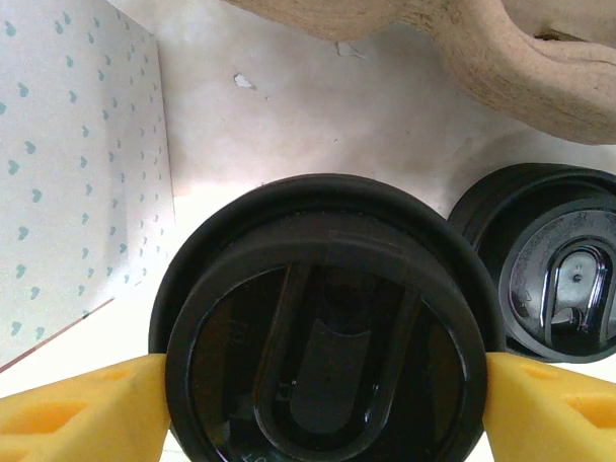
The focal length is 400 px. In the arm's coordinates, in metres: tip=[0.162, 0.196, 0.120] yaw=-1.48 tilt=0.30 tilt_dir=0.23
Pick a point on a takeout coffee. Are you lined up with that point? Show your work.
Takeout coffee: at (324, 330)
Where the gripper would land: (327, 373)
Error right in the picture ≈ 0.000 m
Error up in the picture ≈ 0.016 m
Picture right, in the arm's axes = (cos(yaw), sin(yaw)) = (cos(-1.48), sin(-1.48)) = (0.091, -0.996)
Picture up, in the arm's axes = (-sin(yaw), cos(yaw)) = (0.996, 0.091)
Move = error right × picture right + error up × picture up = 0.000 × (0.091, -0.996) + 0.016 × (0.996, 0.091) = (0.016, 0.001) m
New position = tip + move = (0.162, 0.196) + (0.016, 0.001) = (0.178, 0.197) m
Distance to move = √(0.016² + 0.001²) = 0.016 m
Lined up (within 0.02 m)? 0.016 < 0.02, so yes
